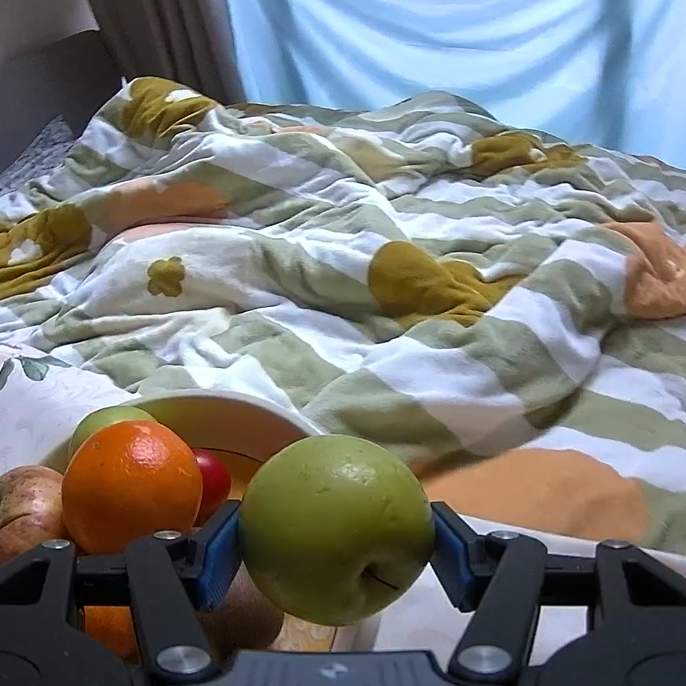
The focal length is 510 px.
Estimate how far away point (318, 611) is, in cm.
11.5
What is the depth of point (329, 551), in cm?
10.9
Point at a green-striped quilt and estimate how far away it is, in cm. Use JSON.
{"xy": [651, 353], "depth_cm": 51.0}
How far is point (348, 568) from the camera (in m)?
0.11
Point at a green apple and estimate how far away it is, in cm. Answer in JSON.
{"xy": [334, 520], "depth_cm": 11.0}
